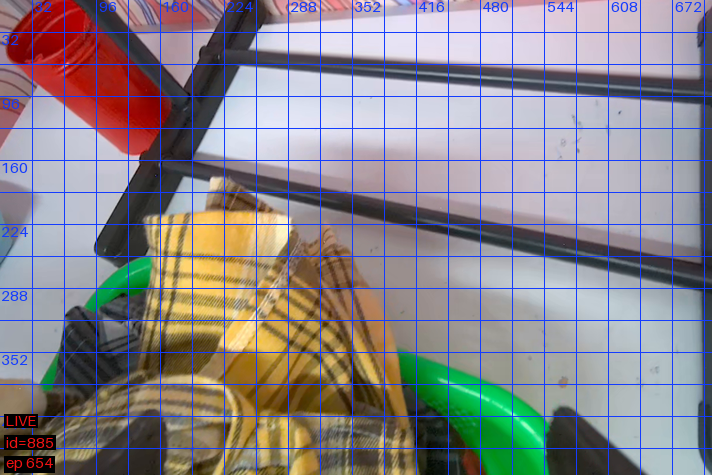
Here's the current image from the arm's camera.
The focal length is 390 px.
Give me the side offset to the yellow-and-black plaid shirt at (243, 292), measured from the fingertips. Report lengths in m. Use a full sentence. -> The side-to-side move that centers the gripper on the yellow-and-black plaid shirt at (243, 292) is 0.067 m to the left.
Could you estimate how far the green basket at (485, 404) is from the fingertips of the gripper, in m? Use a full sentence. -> Measured from the fingertips, the green basket at (485, 404) is 0.161 m away.
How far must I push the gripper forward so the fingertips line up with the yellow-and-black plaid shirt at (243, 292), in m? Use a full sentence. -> The forward distance from the fingertips along the approach axis to the yellow-and-black plaid shirt at (243, 292) is 0.114 m.
